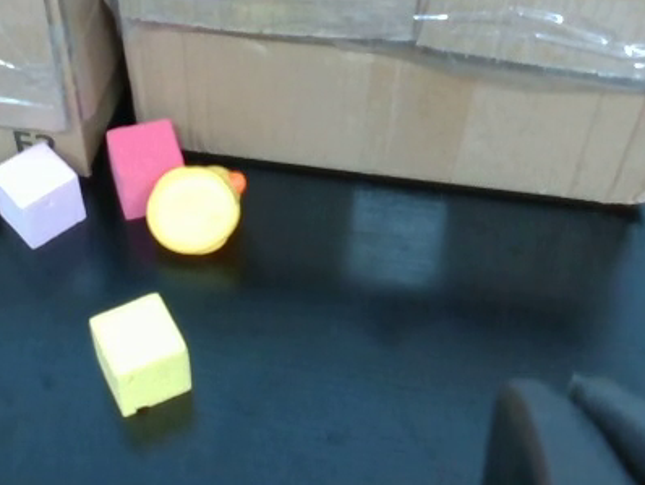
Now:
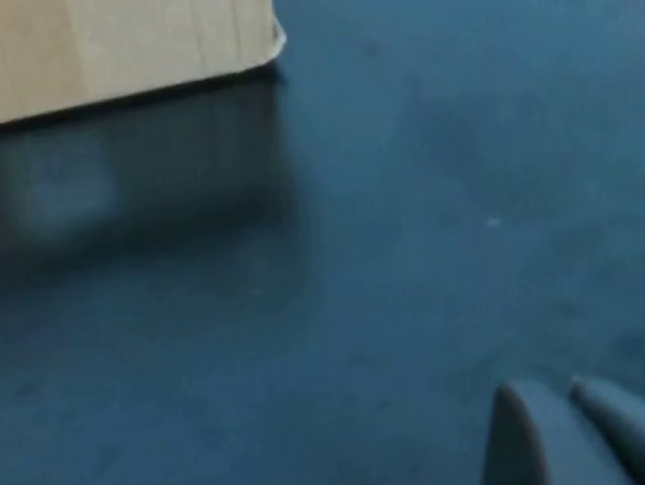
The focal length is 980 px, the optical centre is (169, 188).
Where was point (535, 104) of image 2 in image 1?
out of view
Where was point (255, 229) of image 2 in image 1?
[574, 371]
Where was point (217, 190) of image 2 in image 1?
[549, 318]
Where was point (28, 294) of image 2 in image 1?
[354, 351]
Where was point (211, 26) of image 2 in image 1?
[595, 160]
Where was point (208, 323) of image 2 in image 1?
hidden
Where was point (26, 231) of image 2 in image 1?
[365, 289]
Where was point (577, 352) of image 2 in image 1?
out of view
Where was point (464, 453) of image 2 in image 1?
out of view
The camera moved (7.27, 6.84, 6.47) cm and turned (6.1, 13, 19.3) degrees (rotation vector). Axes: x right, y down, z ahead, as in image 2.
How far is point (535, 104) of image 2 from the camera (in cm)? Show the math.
Match in image 1: out of view, so can't triangulate
Estimated depth ≈ 46.4 cm
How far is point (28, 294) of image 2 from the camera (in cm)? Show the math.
Match in image 1: (354, 351)
Lens distortion: small
Without the rotation = (354, 351) rotated by (-6.1, -13, -19.3) degrees = (196, 420)
Parallax in x = 196 - 28 = 168 px
Pixels from centre = 196 - 169 = 27 px
Depth = (focal length × move right - pixels from centre × move ahead) / parallax = (980 × 7.27 - 27 × 6.47) / 168 = (7124.6 - 174.69) / 168 = 6949.91 / 168 = 41.4 cm
